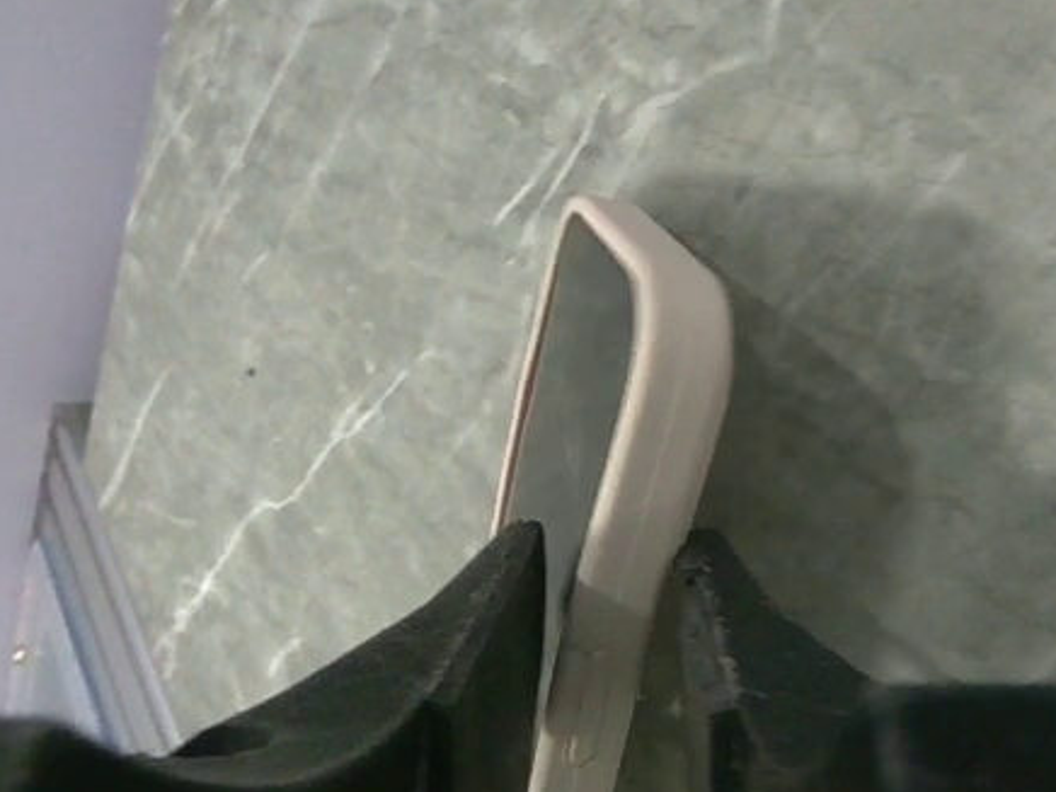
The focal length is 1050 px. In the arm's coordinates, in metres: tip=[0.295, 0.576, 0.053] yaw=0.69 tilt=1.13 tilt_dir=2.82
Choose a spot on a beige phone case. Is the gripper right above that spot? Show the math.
Beige phone case: pixel (676, 393)
Spot straight below the gripper: (615, 546)
Gap right in the image: about 0.018 m
Gap up in the image: about 0.022 m
Image right, in the arm's axes = (cos(yaw), sin(yaw)) = (cos(0.69), sin(0.69)) = (0.771, 0.637)
Image up, in the arm's axes = (-sin(yaw), cos(yaw)) = (-0.637, 0.771)
Move = gap right * image right + gap up * image up = 0.018 * (0.771, 0.637) + 0.022 * (-0.637, 0.771) = (0.000, 0.028) m
Target = tip + move = (0.295, 0.576) + (0.000, 0.028) = (0.295, 0.604) m
Length of the move = sqrt(0.000^2 + 0.028^2) = 0.028 m
Lined up (within 0.02 m)? 0.028 >= 0.02, so no
